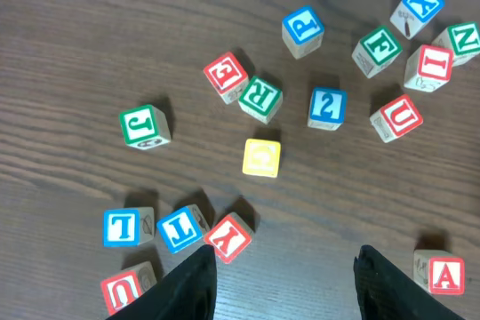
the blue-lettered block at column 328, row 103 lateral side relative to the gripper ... right
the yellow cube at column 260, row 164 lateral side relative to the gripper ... left
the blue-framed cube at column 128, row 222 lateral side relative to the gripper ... left
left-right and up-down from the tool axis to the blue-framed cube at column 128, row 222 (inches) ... left: 5, down: 3
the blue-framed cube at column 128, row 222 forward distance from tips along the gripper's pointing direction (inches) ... 5
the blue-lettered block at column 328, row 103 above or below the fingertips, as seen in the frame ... above
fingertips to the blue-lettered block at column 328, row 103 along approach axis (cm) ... 18
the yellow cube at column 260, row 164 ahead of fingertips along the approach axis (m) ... 0.15
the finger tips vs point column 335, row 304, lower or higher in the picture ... higher
